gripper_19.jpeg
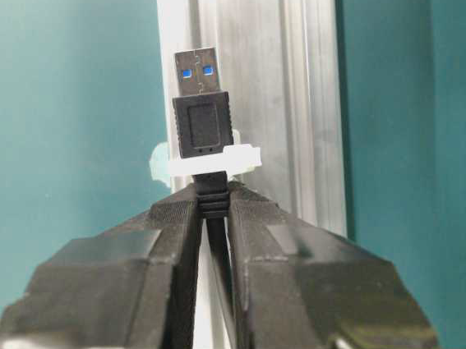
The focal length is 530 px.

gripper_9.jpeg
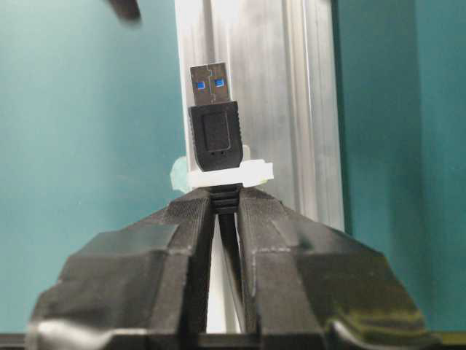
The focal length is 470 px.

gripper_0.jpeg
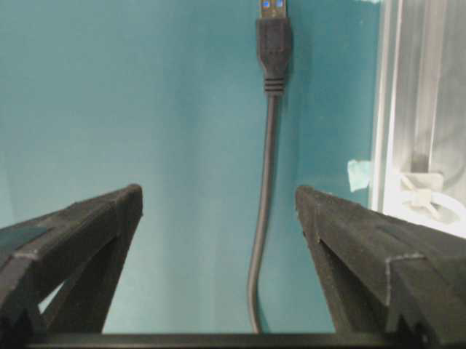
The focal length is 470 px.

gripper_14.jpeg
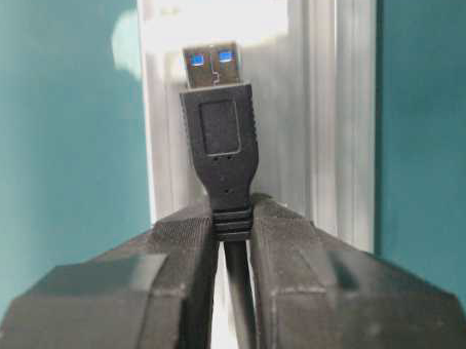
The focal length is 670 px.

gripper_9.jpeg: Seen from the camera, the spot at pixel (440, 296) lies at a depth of 8.4 in.
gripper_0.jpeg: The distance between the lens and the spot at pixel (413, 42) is 8.0 in.
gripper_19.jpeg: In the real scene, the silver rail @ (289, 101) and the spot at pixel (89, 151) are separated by 3.1 in, point to point.
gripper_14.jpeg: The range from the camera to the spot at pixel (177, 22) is 7.2 in.
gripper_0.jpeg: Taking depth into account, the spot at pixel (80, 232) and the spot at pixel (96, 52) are 6.0 in apart.
